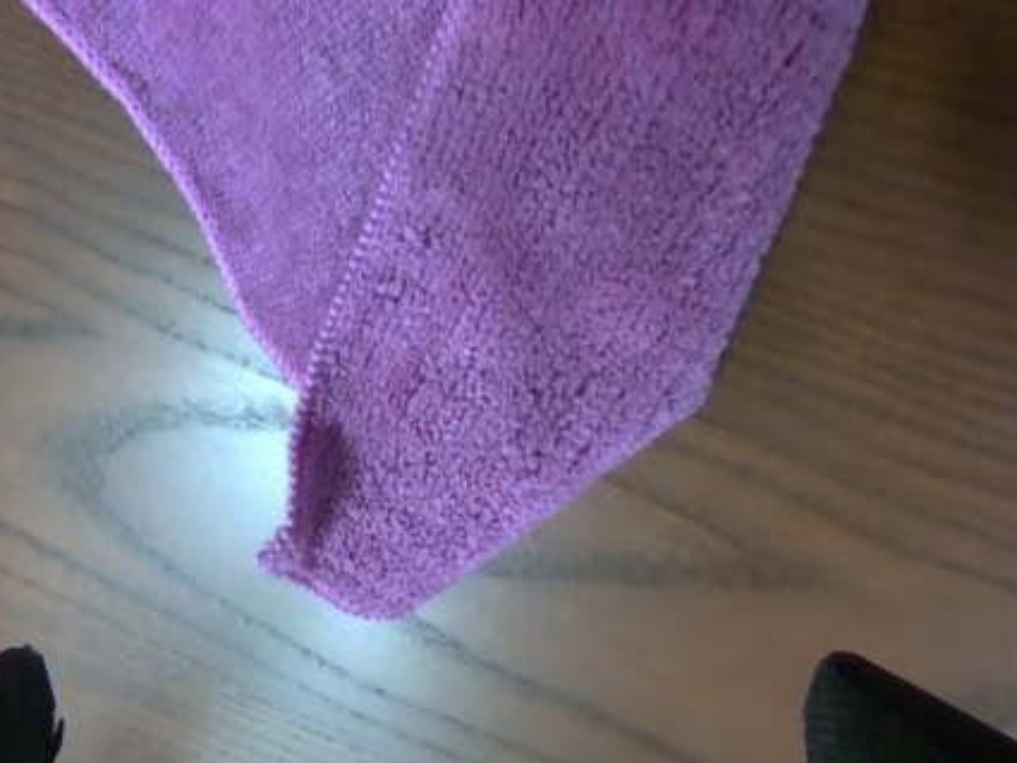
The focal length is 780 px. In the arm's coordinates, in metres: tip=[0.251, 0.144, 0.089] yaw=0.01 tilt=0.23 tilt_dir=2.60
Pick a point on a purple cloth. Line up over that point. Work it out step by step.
Purple cloth: at (486, 175)
Where the gripper would land: (491, 478)
Gap right in the image ≈ -0.003 m
Gap up in the image ≈ 0.063 m
Image right, in the arm's axes = (cos(yaw), sin(yaw)) = (cos(0.01), sin(0.01)) = (1.000, 0.010)
Image up, in the arm's axes = (-sin(yaw), cos(yaw)) = (-0.010, 1.000)
Move = gap right × image right + gap up × image up = -0.003 × (1.000, 0.010) + 0.063 × (-0.010, 1.000) = (-0.004, 0.063) m
New position = tip + move = (0.251, 0.144) + (-0.004, 0.063) = (0.247, 0.207) m
Length of the move = √((-0.004)² + 0.063²) = 0.063 m
Lined up already (within 0.02 m)? 0.063 ≥ 0.02, so no
